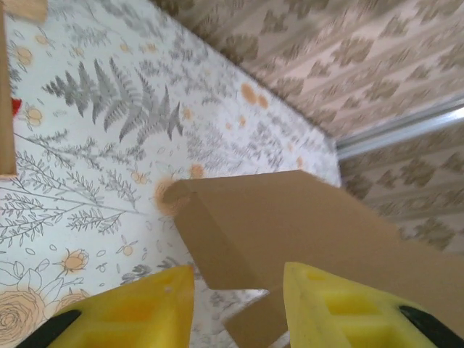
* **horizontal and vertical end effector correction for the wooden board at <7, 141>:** Left: 17.5 cm, then up: 0.2 cm
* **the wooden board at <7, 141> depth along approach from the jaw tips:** 13.2 cm
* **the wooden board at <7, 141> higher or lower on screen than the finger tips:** Higher
